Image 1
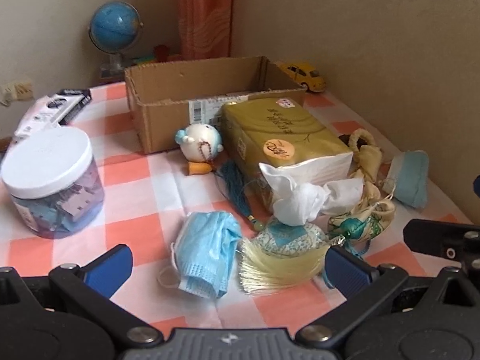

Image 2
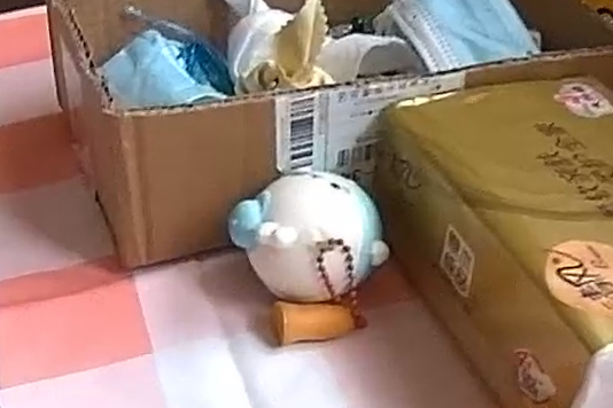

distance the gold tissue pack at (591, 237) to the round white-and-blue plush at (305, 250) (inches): 3.6
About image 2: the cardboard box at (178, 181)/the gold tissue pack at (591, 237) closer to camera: gold tissue pack
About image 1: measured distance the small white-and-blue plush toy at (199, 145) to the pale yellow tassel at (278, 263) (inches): 6.0
